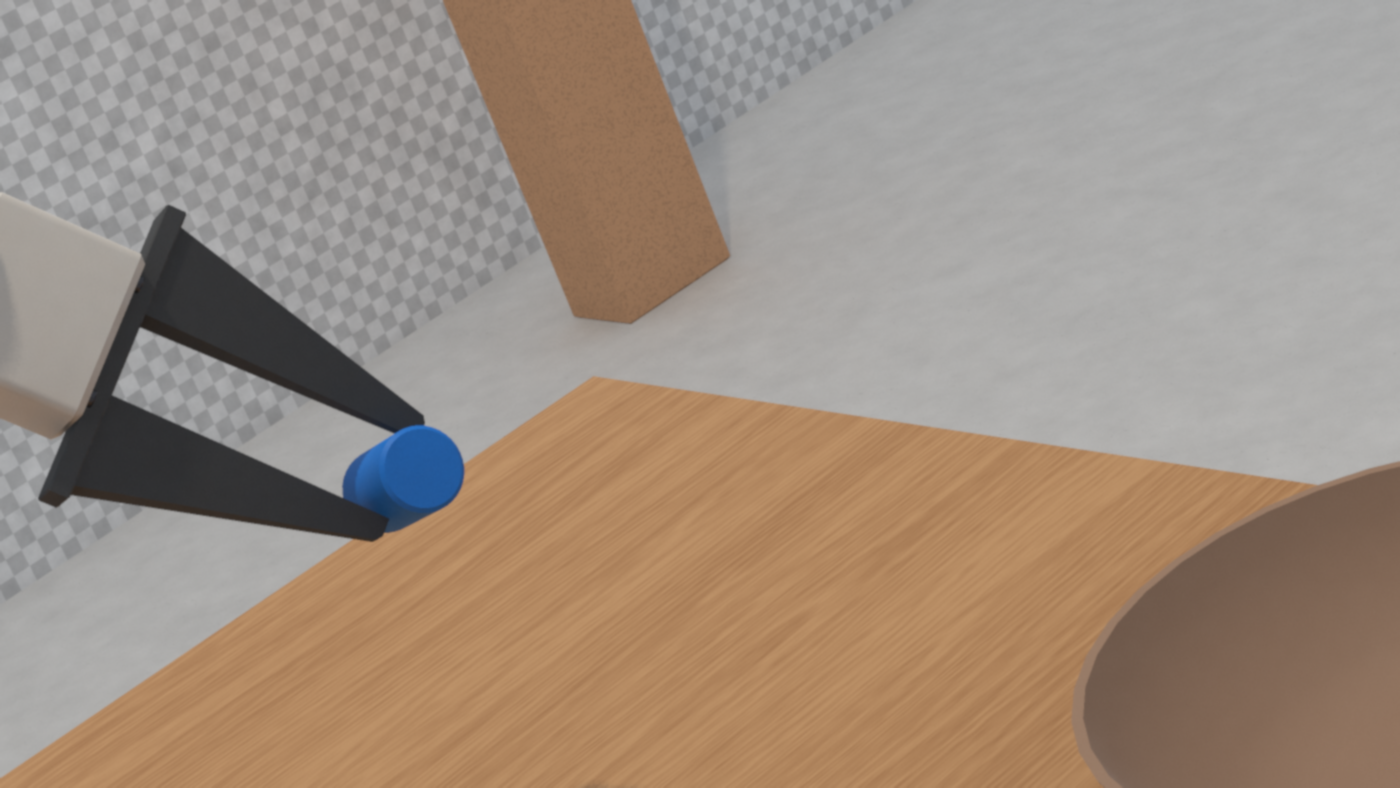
<question>Quick one: the spot at column 1104, row 633 or the spot at column 1149, row 517, which is farther out from the camera? Answer in a sentence.</question>
<answer>Of the spot at column 1149, row 517 and the spot at column 1104, row 633, the more remote from the camera is the spot at column 1149, row 517.</answer>
<question>how far away is the spot at column 221, row 569 from the camera in this shot
In centimetres, please. Answer in a sentence.</question>
<answer>The spot at column 221, row 569 is at a depth of 360.9 cm.</answer>
<question>From the camera's viewpoint, is the spot at column 1329, row 57 closer in than the cylinder at column 406, row 476? (Y/N)</question>
<answer>N.</answer>
<question>Depth check: is the spot at column 238, row 29 in front of the spot at column 1371, row 763 from the camera's point of view? (Y/N)</question>
<answer>N.</answer>
